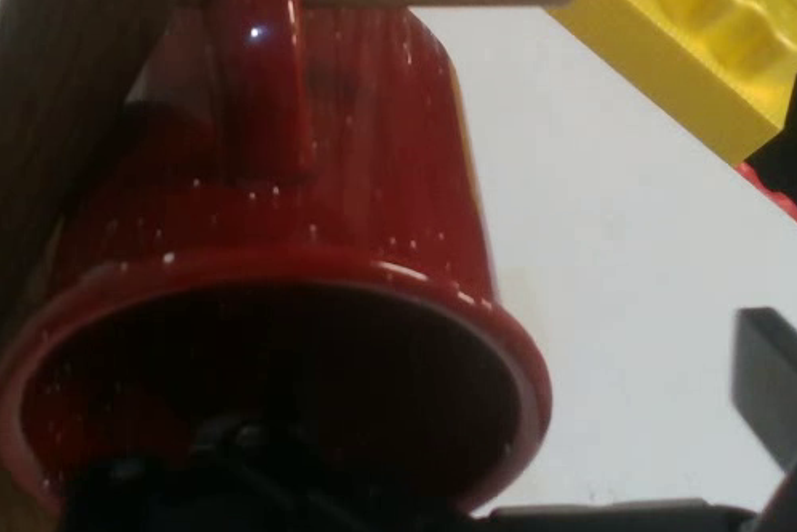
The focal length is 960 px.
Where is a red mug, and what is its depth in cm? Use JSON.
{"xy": [271, 249], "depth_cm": 13.9}
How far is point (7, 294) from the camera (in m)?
0.20
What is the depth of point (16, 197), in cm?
17.7
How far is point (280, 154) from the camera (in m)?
0.15
